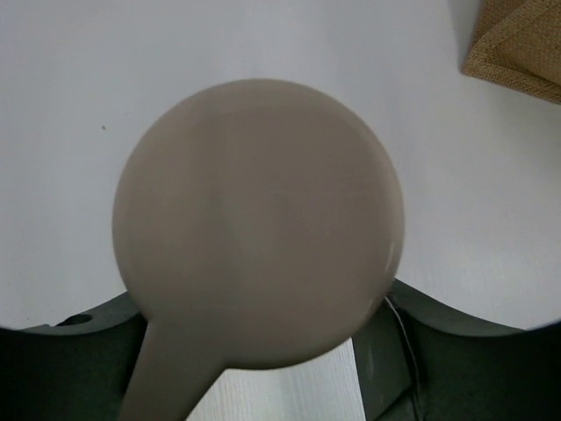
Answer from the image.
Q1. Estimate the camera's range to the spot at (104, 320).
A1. about 73 mm

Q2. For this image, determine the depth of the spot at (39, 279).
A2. about 256 mm

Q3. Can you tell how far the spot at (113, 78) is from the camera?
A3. about 278 mm

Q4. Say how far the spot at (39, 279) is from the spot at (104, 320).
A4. about 235 mm

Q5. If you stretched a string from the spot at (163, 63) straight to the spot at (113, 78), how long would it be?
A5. about 43 mm

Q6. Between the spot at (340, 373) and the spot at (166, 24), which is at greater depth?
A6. the spot at (166, 24)

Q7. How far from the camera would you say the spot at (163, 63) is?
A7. about 279 mm

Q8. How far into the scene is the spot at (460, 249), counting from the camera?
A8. about 254 mm

